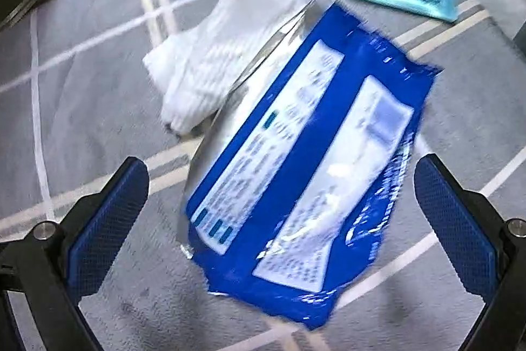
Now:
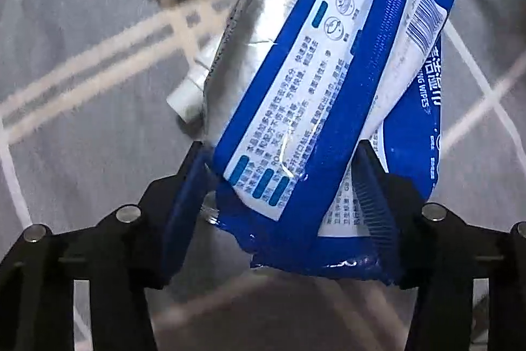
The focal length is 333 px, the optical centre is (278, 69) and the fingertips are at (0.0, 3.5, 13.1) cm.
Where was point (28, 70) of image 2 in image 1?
[75, 173]
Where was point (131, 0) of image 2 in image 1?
[156, 130]
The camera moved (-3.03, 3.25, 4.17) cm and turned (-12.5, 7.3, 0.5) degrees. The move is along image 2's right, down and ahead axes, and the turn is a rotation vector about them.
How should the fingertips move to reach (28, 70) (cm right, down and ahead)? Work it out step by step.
Match in image 1: (75, 173)
Lens distortion: too large to triangulate
Depth ≈ 13.8 cm
Right of the camera ≈ -13.1 cm
Down from the camera ≈ 0.1 cm
Offset = (right, down, depth) − fingertips = (-13.1, 0.1, 13.8) − (0.0, 3.5, 13.1) = (-13.1, -3.4, 0.7) cm
Between the fingers? no
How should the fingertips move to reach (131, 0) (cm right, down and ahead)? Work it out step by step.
Match in image 1: (156, 130)
Lens distortion: too large to triangulate
Depth ≈ 15.9 cm
Right of the camera ≈ -7.7 cm
Down from the camera ≈ -3.6 cm
Offset = (right, down, depth) − fingertips = (-7.7, -3.6, 15.9) − (0.0, 3.5, 13.1) = (-7.7, -7.1, 2.8) cm
Between the fingers? no
